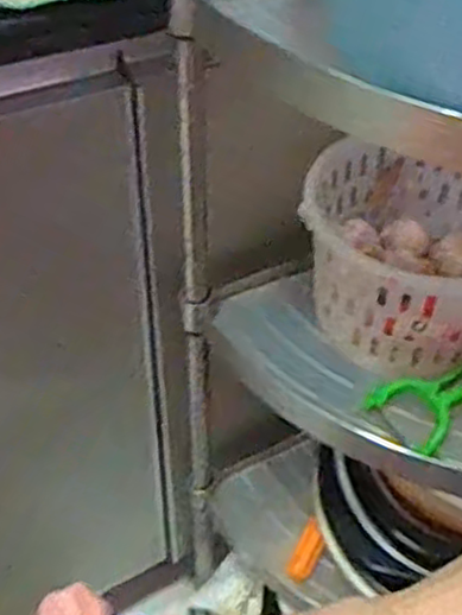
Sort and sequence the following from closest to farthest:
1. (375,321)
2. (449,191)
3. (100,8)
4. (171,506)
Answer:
(100,8) → (375,321) → (449,191) → (171,506)

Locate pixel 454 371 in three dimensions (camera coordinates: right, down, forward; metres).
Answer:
(0.159, 0.045, 0.584)

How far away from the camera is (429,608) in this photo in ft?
1.20

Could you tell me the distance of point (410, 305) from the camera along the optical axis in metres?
0.54

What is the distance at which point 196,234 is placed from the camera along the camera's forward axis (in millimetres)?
586

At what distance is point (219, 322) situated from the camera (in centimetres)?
64.3

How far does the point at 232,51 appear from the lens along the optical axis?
496 millimetres

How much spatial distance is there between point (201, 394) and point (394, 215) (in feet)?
0.74

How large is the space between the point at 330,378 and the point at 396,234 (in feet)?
0.42

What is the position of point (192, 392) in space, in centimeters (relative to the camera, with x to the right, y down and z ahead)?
(-3.1, 7.0, 71.6)

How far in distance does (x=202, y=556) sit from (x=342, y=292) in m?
0.46

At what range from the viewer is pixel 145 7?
478mm

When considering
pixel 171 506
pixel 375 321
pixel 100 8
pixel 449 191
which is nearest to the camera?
pixel 100 8

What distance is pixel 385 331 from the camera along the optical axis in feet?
1.86

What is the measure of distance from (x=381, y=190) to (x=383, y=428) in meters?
0.20

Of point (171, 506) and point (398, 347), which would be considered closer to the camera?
point (398, 347)

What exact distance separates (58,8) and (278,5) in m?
0.13

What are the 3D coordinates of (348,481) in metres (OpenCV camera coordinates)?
(0.100, 0.145, 0.709)

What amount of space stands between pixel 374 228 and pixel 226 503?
1.102ft

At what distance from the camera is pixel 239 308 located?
0.65 meters

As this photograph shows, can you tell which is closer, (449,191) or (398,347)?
(398,347)

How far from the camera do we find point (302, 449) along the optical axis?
86.3cm

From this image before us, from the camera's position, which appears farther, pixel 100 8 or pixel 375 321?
pixel 375 321
